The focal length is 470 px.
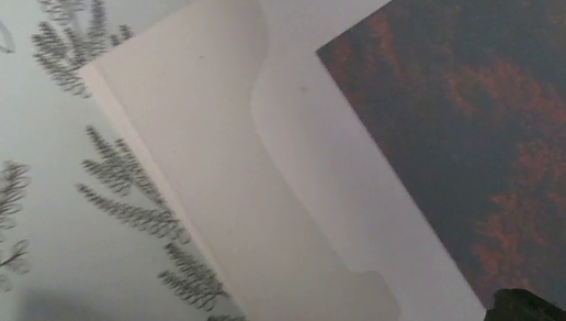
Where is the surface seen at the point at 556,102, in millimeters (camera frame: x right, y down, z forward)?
(72, -15, 138)

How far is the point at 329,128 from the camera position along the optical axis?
11.9 cm

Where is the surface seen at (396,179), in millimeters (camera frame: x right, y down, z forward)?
(28, 5, 122)

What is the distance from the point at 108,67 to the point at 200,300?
0.06 meters

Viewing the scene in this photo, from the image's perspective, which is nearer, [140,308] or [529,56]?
[140,308]

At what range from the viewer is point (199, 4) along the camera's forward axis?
0.358 feet

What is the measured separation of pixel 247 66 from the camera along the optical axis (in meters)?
0.11

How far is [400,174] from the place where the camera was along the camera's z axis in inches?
4.83

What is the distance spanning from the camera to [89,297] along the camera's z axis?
103 mm

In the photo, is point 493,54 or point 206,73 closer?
point 206,73

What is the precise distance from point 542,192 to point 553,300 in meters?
0.03

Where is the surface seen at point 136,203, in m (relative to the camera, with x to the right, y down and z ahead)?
(-0.035, 0.010, 0.108)

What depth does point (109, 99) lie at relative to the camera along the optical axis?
3.83 inches

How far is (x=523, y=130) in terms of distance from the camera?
13.4 centimetres

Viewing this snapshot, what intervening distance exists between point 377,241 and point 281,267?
2.5cm

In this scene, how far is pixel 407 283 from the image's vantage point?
0.12m

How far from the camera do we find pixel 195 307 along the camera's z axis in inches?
4.31

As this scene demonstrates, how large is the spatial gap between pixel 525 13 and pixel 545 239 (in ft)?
0.20

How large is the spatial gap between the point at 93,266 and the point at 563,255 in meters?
0.12

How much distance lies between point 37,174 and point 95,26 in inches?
1.49

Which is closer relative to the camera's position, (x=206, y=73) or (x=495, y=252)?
(x=206, y=73)
